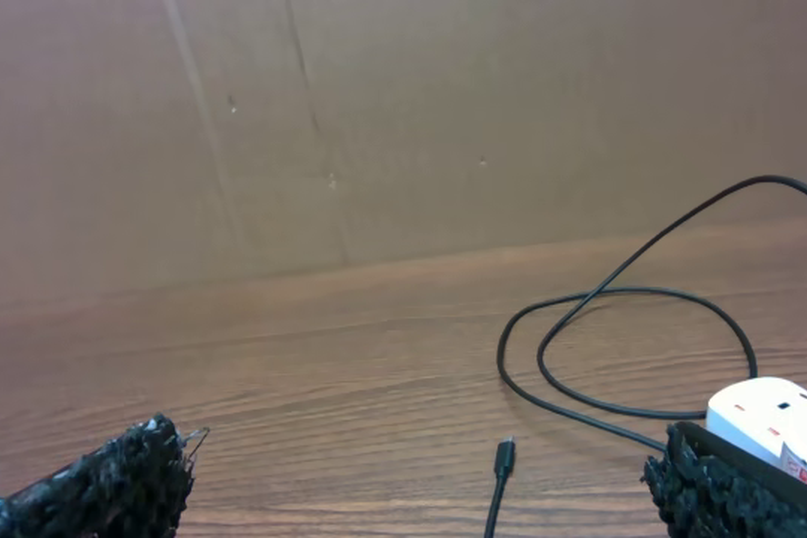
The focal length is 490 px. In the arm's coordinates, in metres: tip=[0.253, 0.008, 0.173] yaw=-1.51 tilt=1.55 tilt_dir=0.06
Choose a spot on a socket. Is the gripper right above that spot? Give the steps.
Socket: at (794, 426)
Spot straight below the gripper: below the image
Offset right in the image ≈ 0.171 m
Offset up in the image ≈ 0.119 m
Image right, in the arm's axes = (cos(yaw), sin(yaw)) = (cos(-1.51), sin(-1.51)) = (0.061, -0.998)
Image up, in the arm's axes = (-sin(yaw), cos(yaw)) = (0.998, 0.061)
Move = offset right × image right + offset up × image up = 0.171 × (0.061, -0.998) + 0.119 × (0.998, 0.061) = (0.129, -0.163) m
New position = tip + move = (0.253, 0.008) + (0.129, -0.163) = (0.382, -0.155) m
Distance to move = √(0.129² + (-0.163)²) = 0.208 m
Lined up (within 0.02 m)? 0.208 ≥ 0.02, so no
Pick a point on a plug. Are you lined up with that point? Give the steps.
Plug: at (505, 452)
Spot straight below the gripper: below the image
Offset right in the image ≈ 0.022 m
Offset up in the image ≈ 0.163 m
Image right, in the arm's axes = (cos(yaw), sin(yaw)) = (cos(-1.51), sin(-1.51)) = (0.061, -0.998)
Image up, in the arm's axes = (-sin(yaw), cos(yaw)) = (0.998, 0.061)
Move = offset right × image right + offset up × image up = 0.022 × (0.061, -0.998) + 0.163 × (0.998, 0.061) = (0.164, -0.012) m
New position = tip + move = (0.253, 0.008) + (0.164, -0.012) = (0.417, -0.004) m
Distance to move = √(0.164² + (-0.012)²) = 0.164 m
Lined up (within 0.02 m)? 0.164 ≥ 0.02, so no
